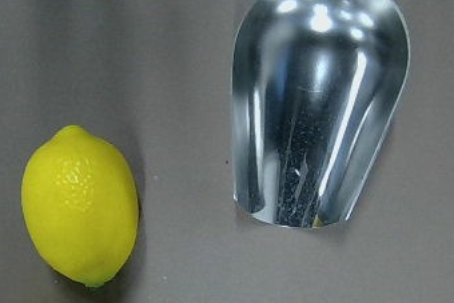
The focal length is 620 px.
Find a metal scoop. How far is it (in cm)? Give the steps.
Position in the image: (322, 44)
Opposite edges: (233, 74), (406, 74)
Apparent size = 406 - 233 = 173 px
True size: about 9.7 cm
Depth = focal length * true size / apparent size = 620 * 9.7 / 173 = 34.8 cm
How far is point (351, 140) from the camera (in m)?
0.362
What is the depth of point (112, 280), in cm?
40.4
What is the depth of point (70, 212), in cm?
33.4
